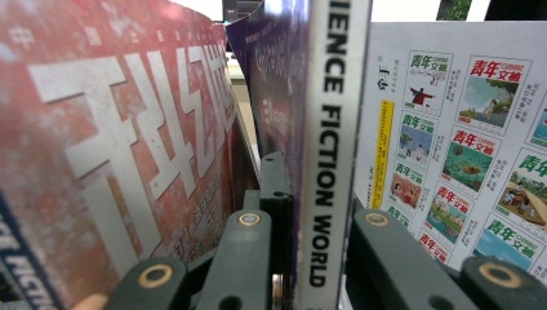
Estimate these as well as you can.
Q1. What's farther from the viewpoint: the red-covered magazine at (123, 149) or the spot at (506, 207)? Return JSON.
A1. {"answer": "spot at (506, 207)"}

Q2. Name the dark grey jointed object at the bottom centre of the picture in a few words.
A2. The robot gripper's fingers

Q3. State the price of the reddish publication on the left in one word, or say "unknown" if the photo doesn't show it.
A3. Unknown

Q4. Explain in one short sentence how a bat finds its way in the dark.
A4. Many bats use echolocation, making high-pitched calls and listening for the echoes.

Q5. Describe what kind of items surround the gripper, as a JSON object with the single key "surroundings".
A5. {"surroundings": "printed magazines standing upright"}

